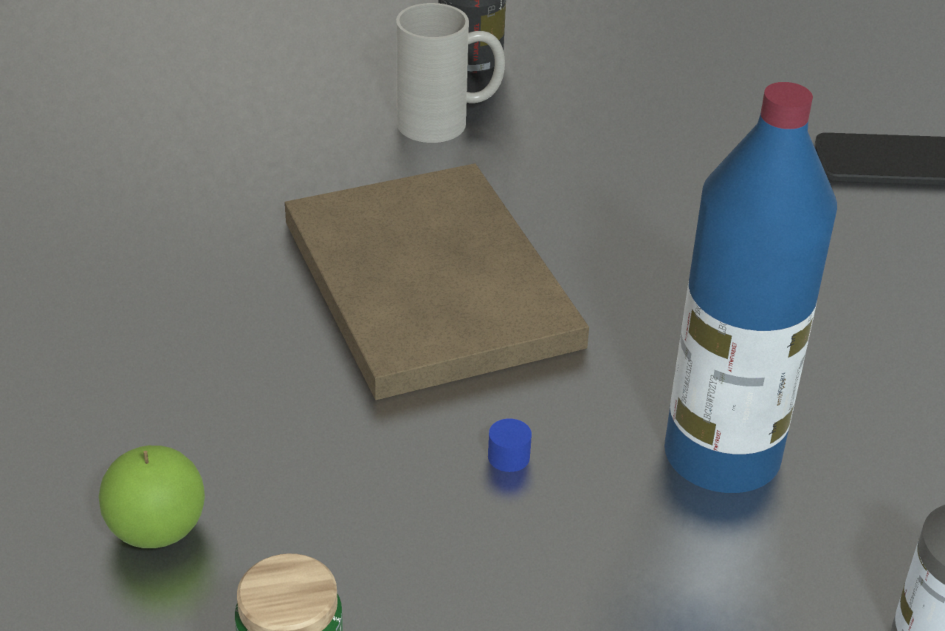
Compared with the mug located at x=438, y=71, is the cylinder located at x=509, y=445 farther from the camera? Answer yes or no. No.
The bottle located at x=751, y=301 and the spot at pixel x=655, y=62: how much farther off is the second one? 59 cm.
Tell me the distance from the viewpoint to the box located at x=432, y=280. 127 cm.
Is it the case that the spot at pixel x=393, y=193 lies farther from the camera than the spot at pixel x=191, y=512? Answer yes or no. Yes.
